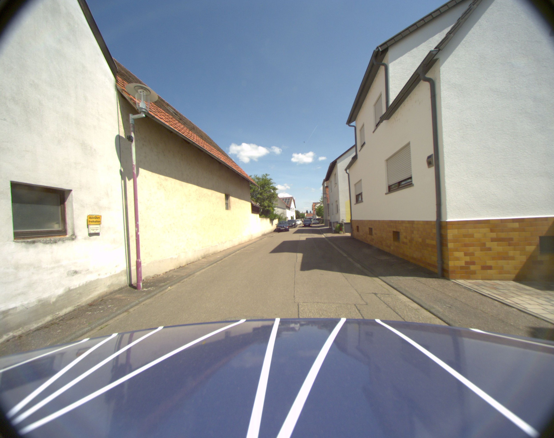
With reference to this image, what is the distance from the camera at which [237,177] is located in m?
13.7

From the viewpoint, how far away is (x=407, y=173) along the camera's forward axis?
607 cm

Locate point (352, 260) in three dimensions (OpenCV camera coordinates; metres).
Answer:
(2.90, 1.53, 7.62)

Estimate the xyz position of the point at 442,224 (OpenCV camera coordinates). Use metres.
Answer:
(3.74, 0.08, 4.44)

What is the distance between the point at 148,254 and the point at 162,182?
7.86 ft

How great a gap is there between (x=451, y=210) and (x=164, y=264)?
7.95 metres

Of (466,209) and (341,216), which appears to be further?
(341,216)

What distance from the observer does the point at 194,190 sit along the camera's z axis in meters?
8.32

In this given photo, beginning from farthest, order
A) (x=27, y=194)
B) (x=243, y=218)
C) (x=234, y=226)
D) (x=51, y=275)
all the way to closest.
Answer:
(x=243, y=218)
(x=234, y=226)
(x=51, y=275)
(x=27, y=194)

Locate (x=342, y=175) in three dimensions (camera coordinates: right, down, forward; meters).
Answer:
(6.12, -4.40, 18.60)

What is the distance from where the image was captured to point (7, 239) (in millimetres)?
2952

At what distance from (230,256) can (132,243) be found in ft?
17.6

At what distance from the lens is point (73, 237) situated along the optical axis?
3833 mm

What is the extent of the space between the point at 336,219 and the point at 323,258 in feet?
49.0

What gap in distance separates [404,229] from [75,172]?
338 inches

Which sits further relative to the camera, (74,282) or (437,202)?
(437,202)

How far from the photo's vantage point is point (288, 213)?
45.3m

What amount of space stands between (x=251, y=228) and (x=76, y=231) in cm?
1257

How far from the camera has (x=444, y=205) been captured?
14.3 feet

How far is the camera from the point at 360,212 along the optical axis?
11.6m

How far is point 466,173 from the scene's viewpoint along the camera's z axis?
414 centimetres

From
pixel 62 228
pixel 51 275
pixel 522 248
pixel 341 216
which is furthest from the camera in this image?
pixel 341 216

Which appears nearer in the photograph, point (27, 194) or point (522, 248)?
point (27, 194)
